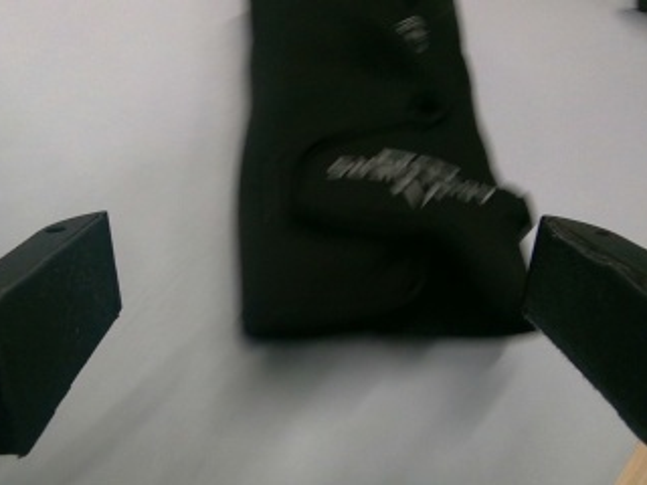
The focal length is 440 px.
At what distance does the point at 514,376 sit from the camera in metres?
0.148

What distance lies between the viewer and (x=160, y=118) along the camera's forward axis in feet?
0.574

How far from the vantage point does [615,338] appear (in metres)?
0.067

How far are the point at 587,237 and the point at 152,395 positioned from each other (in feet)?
0.385

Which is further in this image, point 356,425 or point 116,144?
point 116,144

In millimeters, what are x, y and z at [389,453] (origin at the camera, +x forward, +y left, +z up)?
(130, -19, -62)

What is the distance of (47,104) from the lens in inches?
6.68

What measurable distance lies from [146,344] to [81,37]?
5.77 inches

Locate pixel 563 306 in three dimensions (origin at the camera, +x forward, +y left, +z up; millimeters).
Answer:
(77, -41, -11)

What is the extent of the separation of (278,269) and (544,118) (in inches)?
6.06

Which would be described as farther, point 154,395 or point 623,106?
point 623,106

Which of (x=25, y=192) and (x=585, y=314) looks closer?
(x=585, y=314)

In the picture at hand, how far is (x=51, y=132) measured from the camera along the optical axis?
0.538 feet

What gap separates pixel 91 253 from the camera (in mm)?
75

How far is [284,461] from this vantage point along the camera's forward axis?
4.91 inches

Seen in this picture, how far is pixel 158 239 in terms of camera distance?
15.1 cm

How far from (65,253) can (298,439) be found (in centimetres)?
8.9

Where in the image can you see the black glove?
(371, 190)
